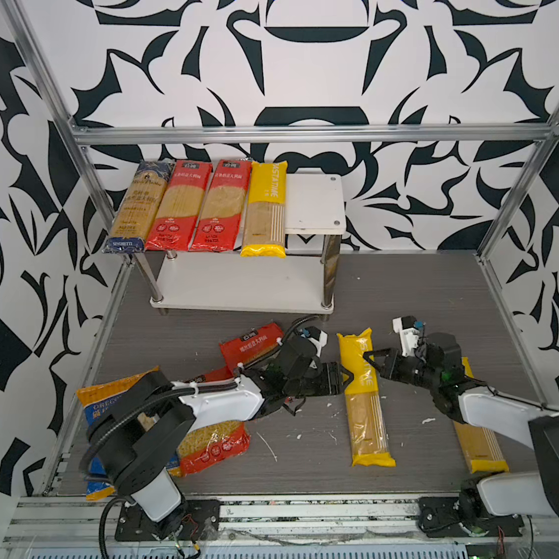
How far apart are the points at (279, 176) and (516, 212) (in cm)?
74.5
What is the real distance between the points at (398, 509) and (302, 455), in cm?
22.1
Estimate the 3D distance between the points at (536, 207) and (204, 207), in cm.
90.2
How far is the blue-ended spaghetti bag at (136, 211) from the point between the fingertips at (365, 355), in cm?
60.7
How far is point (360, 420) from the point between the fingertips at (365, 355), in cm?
14.7
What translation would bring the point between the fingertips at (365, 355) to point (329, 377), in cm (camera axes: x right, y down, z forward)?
-9.9, 2.1, -13.2
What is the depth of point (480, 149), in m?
1.016
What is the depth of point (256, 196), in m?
0.847
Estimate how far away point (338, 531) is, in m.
0.744
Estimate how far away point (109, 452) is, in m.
0.451
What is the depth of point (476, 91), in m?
0.898
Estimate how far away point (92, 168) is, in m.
1.031
